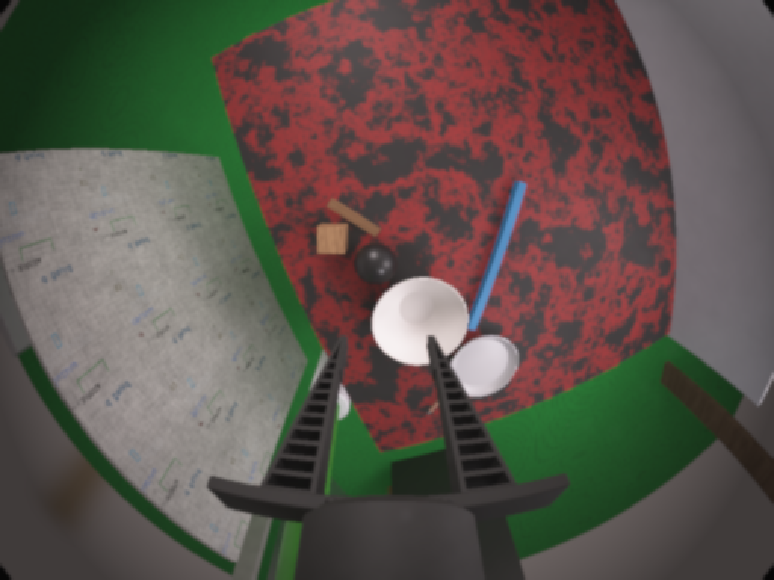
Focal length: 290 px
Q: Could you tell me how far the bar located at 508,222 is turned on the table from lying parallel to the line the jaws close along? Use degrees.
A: 75 degrees
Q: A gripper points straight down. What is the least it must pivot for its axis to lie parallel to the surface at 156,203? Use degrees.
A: 0 degrees
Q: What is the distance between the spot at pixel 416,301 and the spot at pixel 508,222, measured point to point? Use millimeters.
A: 208 millimetres
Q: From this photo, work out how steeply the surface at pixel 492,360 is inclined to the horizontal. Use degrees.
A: 0 degrees
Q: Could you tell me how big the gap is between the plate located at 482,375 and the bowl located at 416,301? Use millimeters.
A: 59 millimetres
